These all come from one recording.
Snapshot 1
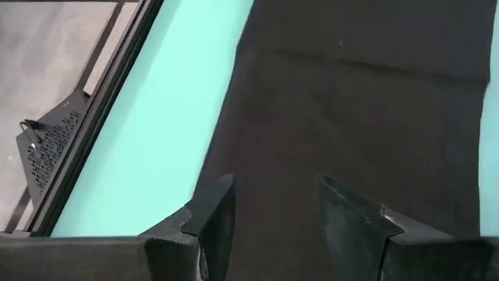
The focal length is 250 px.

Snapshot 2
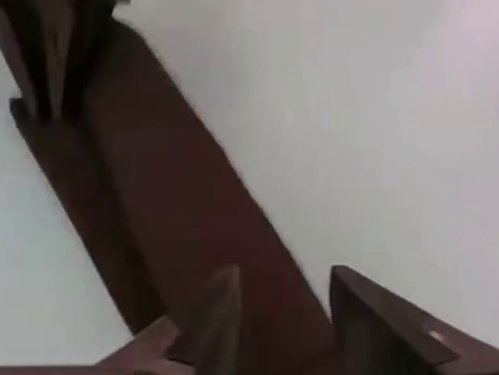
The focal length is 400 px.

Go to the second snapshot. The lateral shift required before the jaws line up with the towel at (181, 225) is 4.5 centimetres to the left.
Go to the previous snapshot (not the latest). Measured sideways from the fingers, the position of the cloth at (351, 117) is 8.8 centimetres to the right.
